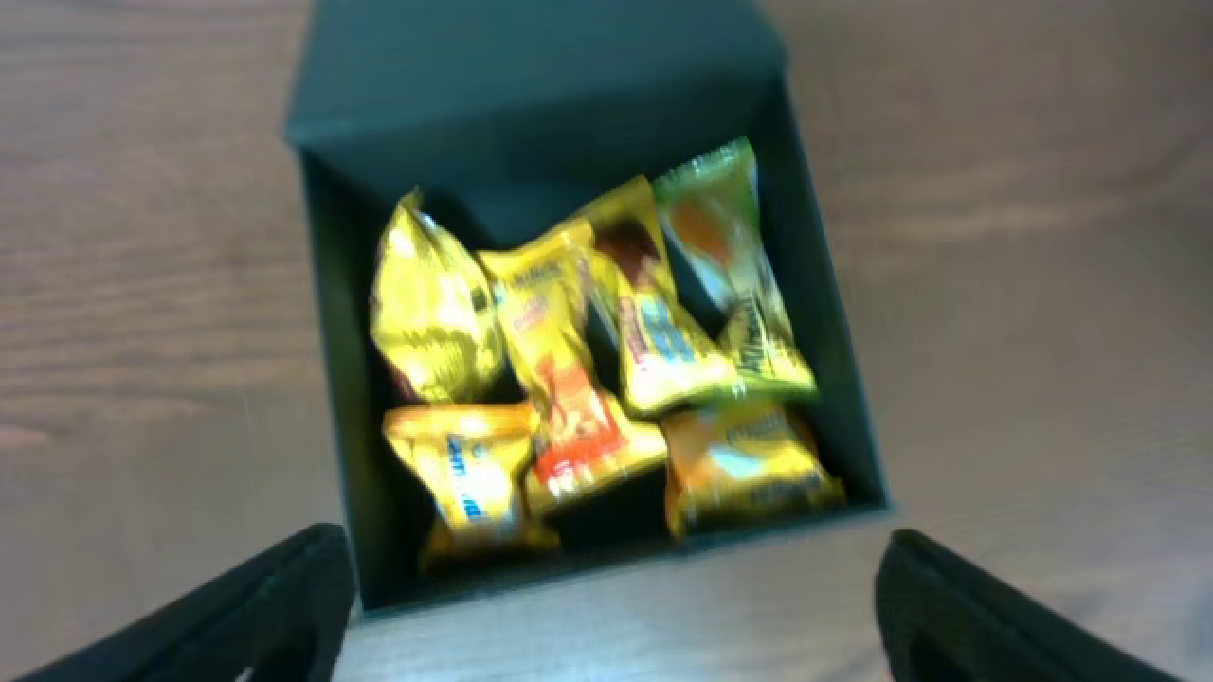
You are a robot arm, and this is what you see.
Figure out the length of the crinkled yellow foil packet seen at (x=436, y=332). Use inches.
3.2 inches.
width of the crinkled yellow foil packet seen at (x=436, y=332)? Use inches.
2.2 inches.
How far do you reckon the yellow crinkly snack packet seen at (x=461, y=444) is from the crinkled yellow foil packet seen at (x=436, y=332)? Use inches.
2.2 inches.
